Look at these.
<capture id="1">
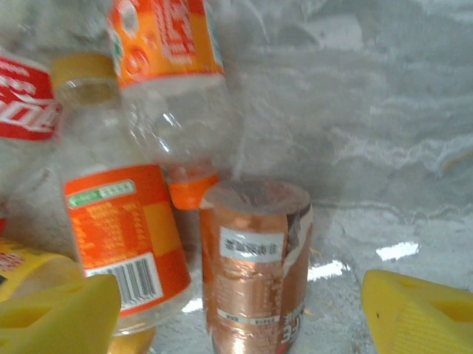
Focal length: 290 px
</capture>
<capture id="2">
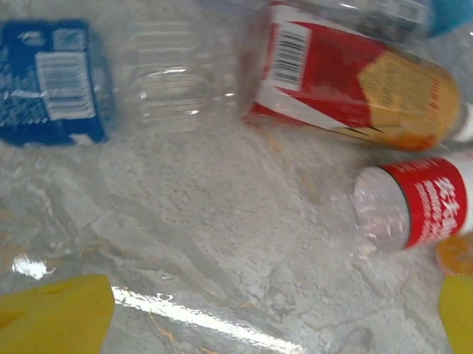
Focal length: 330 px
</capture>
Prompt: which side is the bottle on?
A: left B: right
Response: B

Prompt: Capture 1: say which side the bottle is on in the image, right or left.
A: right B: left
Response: B

